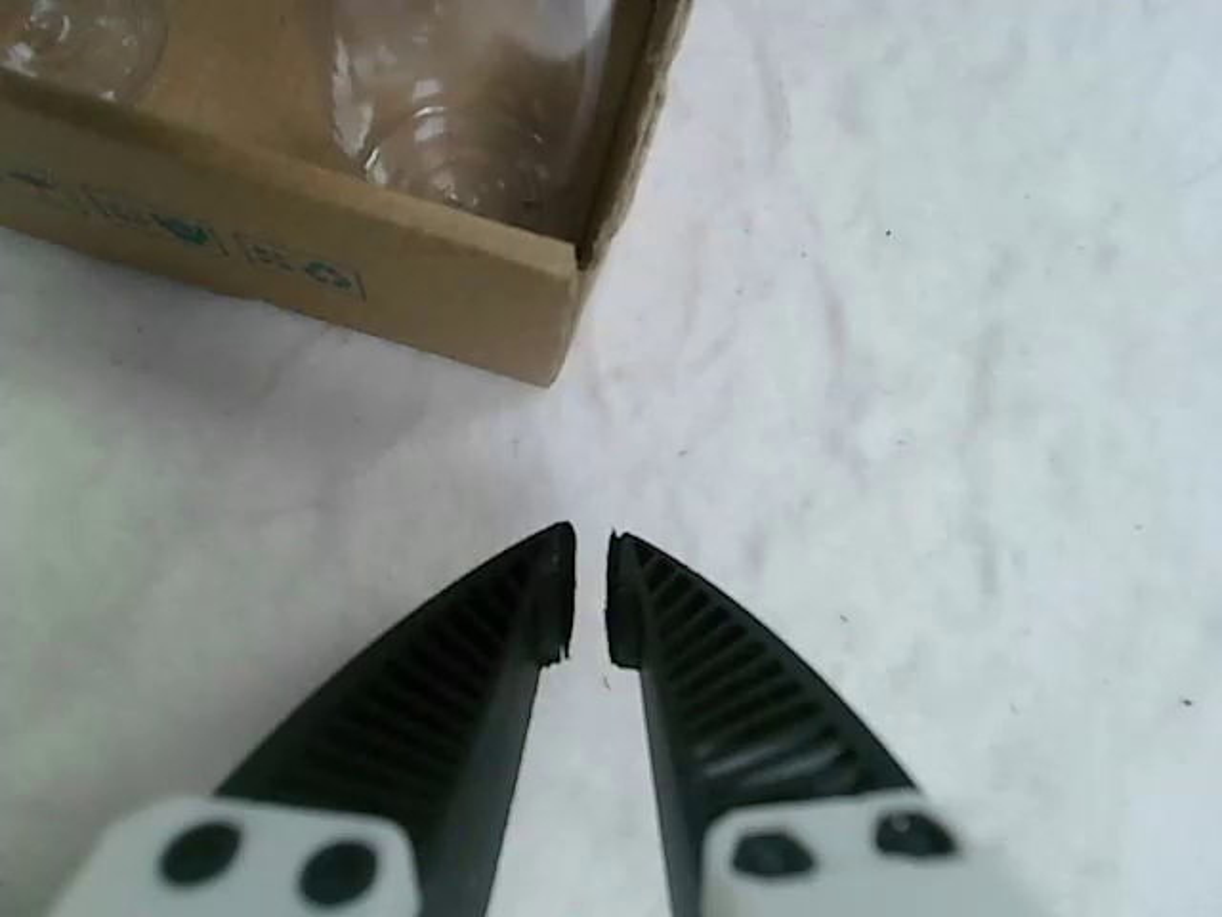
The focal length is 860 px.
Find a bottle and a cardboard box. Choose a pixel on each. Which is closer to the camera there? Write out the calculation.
Bottle: at (464, 100), depth ≈ 17.6 cm
Cardboard box: at (214, 186), depth ≈ 10.9 cm
Compare the depths: 10.9 < 17.6
Answer: cardboard box
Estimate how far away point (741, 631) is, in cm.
11.1
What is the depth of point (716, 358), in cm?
17.2
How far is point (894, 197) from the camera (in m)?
0.187
